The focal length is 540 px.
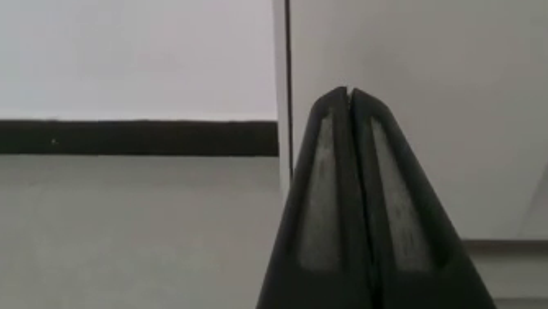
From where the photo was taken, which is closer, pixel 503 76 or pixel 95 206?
pixel 503 76

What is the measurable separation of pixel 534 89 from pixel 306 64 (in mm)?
173

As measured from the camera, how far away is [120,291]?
0.657 m

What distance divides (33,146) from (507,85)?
669 millimetres

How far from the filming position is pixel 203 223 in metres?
0.723

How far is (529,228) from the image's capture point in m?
0.543

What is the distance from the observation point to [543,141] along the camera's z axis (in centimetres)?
43.0

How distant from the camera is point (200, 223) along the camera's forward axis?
723mm

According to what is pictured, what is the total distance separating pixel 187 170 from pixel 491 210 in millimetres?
440

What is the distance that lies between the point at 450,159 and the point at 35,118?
23.10 inches

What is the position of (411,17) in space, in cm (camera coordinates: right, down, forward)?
(9.2, -9.2, 35.4)

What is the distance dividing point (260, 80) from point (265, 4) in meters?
0.115

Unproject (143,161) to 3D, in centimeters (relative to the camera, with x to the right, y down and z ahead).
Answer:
(-19.1, 0.9, 80.6)

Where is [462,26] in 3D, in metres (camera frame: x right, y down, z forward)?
(0.128, -0.087, 0.358)

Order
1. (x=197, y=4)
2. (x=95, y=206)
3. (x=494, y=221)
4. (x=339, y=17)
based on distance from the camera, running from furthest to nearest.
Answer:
(x=95, y=206) > (x=197, y=4) > (x=494, y=221) > (x=339, y=17)

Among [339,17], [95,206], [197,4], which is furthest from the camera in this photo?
[95,206]

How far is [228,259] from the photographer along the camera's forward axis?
0.683 metres

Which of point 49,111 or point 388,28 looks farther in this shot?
point 49,111

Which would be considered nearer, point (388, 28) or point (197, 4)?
point (388, 28)

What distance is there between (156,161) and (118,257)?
16.5cm

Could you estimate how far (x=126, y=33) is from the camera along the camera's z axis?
2.207 ft

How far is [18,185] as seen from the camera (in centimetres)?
78.4

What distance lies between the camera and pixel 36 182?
2.582 feet
